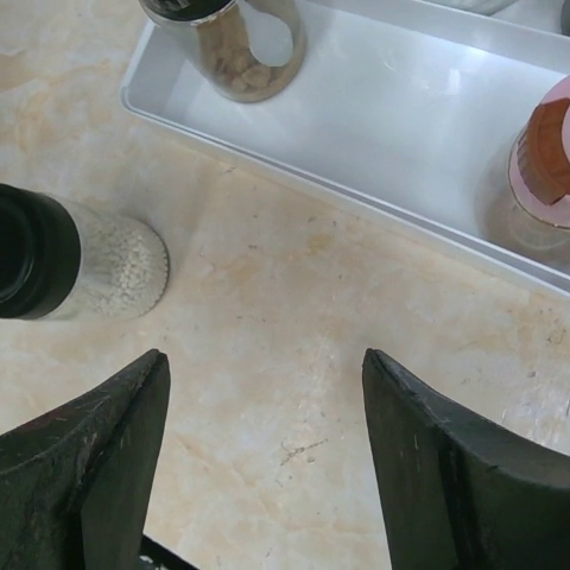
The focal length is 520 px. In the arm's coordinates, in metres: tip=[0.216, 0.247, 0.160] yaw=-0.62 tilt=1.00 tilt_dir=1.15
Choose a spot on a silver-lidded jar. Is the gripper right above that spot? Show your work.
Silver-lidded jar: at (239, 36)
Going straight down, the gripper lands at: (346, 350)
Offset right in the picture ≈ -0.039 m
Offset up in the picture ≈ 0.151 m
Picture right, in the arm's axes = (cos(yaw), sin(yaw)) = (cos(-0.62), sin(-0.62)) = (0.814, -0.581)
Picture up, in the arm's axes = (-sin(yaw), cos(yaw)) = (0.581, 0.814)
Move = offset right × picture right + offset up × picture up = -0.039 × (0.814, -0.581) + 0.151 × (0.581, 0.814) = (0.056, 0.146) m
Goal = tip + move = (0.216, 0.247) + (0.056, 0.146) = (0.272, 0.393) m
Length of the move = √(0.056² + 0.146²) = 0.156 m
Lined up (within 0.02 m)? 0.156 ≥ 0.02, so no
